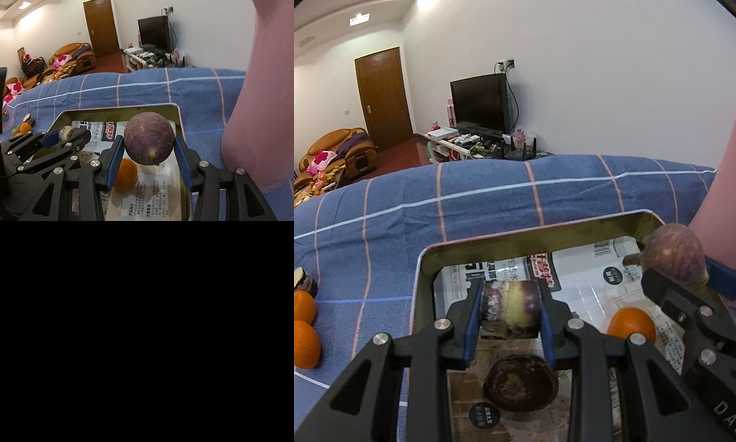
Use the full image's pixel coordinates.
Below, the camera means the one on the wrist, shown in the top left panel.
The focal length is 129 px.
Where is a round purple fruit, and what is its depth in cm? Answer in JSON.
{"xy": [149, 138], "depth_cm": 9.6}
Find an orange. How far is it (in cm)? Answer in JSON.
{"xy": [126, 173], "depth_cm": 11.8}
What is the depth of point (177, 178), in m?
0.13
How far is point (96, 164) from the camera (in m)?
0.07
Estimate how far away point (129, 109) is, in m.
0.19
